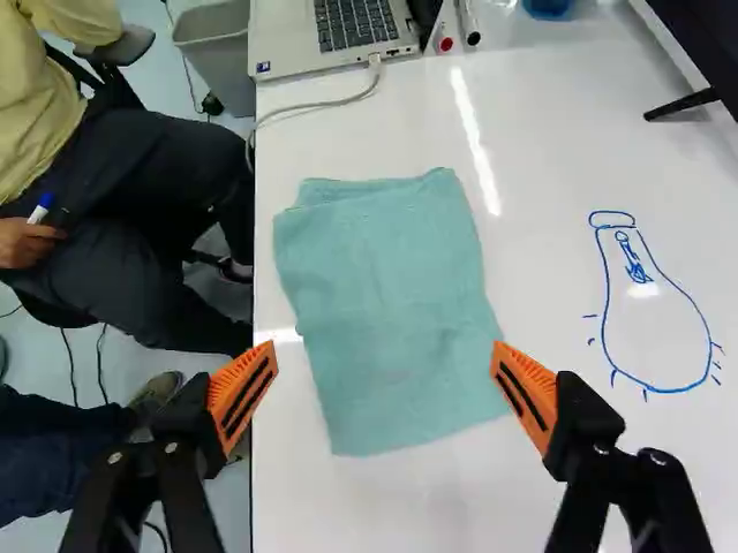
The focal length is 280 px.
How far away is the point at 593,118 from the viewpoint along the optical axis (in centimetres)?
30.6

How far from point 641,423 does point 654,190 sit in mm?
228

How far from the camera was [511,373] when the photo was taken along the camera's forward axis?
0.505 feet

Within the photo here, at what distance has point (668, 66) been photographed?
324 millimetres

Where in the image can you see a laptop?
(336, 31)

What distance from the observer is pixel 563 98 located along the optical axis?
0.317 meters

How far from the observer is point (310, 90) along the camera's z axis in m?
0.346

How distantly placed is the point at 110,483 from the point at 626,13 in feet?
2.259

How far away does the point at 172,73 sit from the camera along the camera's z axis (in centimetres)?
156.0

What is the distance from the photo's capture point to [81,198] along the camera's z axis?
1.676 ft

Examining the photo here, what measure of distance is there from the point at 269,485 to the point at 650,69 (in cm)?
61.0

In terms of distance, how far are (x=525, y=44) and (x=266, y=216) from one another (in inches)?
15.64

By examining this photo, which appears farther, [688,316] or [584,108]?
[584,108]

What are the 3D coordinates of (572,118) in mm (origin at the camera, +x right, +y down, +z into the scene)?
(221, -194, 308)

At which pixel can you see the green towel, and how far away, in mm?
(385, 289), 240 mm

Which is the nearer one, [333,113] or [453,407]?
[453,407]

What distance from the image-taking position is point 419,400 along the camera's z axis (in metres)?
0.208

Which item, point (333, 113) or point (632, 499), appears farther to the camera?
point (333, 113)

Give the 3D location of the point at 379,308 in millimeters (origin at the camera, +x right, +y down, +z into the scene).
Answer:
(1, 17, 234)
